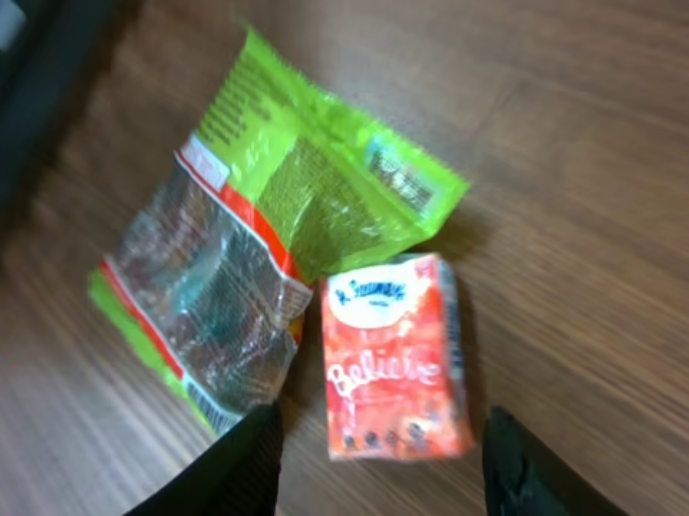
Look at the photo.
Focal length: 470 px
Query: Would turning the camera left reduce the error in centring the barcode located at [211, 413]?
a) yes
b) no
Result: a)
Query: Which border of the image, right or left, is nearer to the barcode?
a) left
b) right
Result: a)
